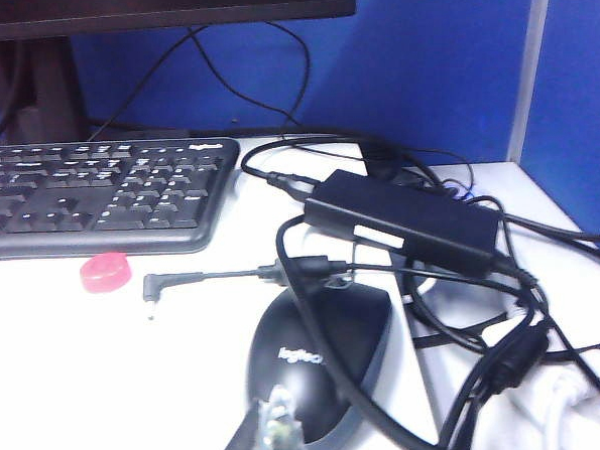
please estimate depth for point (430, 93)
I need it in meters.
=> 0.532 meters
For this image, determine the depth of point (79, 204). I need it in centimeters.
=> 36.0 centimeters
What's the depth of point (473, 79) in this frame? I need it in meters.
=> 0.522 meters
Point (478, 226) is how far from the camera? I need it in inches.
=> 12.0 inches
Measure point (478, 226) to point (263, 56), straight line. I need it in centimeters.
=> 32.6 centimeters
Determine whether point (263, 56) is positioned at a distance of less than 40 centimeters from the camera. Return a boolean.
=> False
